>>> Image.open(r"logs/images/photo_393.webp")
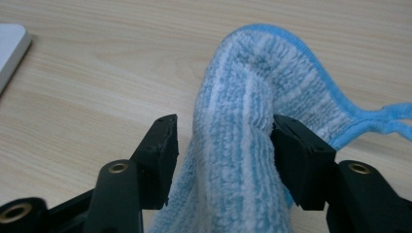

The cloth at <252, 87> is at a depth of ten centimetres.
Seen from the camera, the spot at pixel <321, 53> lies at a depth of nineteen centimetres.
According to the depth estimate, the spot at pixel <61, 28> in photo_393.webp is twenty-two centimetres from the camera.
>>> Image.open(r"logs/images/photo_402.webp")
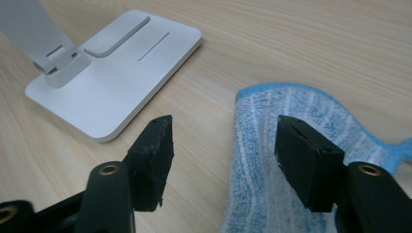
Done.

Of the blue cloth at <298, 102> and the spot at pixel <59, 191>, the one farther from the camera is the spot at pixel <59, 191>.
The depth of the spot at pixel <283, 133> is nine centimetres.
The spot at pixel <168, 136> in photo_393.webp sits eight centimetres from the camera.
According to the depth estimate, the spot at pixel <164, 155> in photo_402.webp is eight centimetres from the camera.
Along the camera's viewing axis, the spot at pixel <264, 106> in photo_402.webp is fifteen centimetres out.
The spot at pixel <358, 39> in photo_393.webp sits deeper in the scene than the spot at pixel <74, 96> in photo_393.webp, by three centimetres.
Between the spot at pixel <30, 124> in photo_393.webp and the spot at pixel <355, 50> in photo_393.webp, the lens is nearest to the spot at pixel <30, 124> in photo_393.webp.
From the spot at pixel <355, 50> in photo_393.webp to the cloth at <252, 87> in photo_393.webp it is sixteen centimetres.
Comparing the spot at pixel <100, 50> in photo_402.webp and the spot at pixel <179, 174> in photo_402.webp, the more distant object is the spot at pixel <100, 50> in photo_402.webp.
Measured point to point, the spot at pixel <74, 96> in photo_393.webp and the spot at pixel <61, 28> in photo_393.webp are ten centimetres apart.
